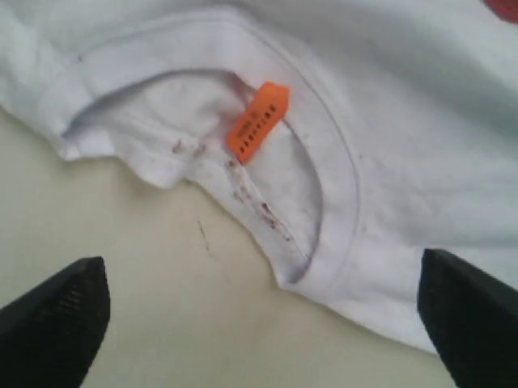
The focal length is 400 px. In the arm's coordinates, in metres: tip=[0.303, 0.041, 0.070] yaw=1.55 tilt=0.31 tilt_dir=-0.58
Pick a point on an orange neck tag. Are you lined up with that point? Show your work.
Orange neck tag: at (259, 121)
Spot straight below the gripper: (291, 137)
Error right in the picture ~ -0.015 m
Error up in the picture ~ 0.010 m
Picture right, in the arm's axes = (cos(yaw), sin(yaw)) = (cos(1.55), sin(1.55)) = (0.021, 1.000)
Picture up, in the arm's axes = (-sin(yaw), cos(yaw)) = (-1.000, 0.021)
Move = error right * picture right + error up * picture up = -0.015 * (0.021, 1.000) + 0.010 * (-1.000, 0.021) = (-0.010, -0.015) m
New position = tip + move = (0.303, 0.041) + (-0.010, -0.015) = (0.293, 0.026) m
Length of the move = sqrt((-0.010)**2 + (-0.015)**2) = 0.018 m
Lined up (within 0.02 m)? 0.018 < 0.02, so yes
